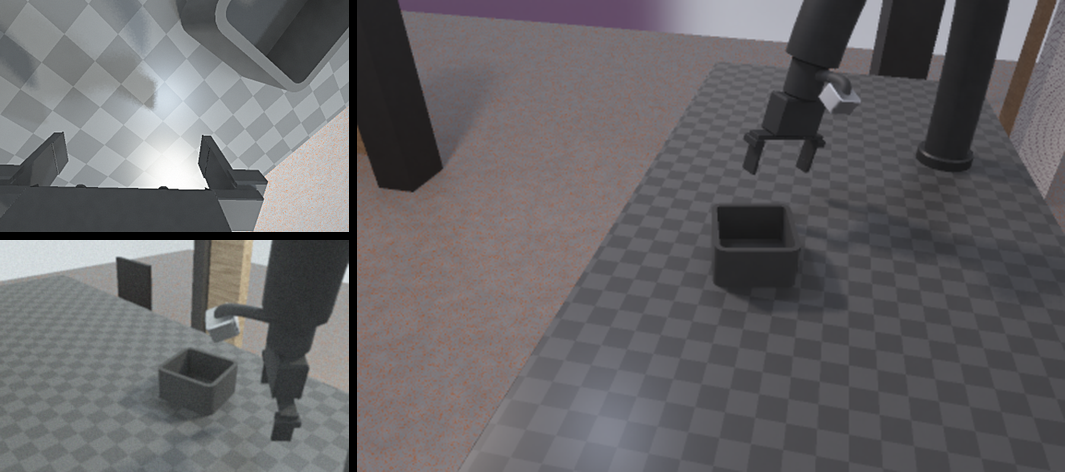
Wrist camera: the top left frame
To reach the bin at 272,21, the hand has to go right.
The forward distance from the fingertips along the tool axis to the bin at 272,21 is 3.0in.
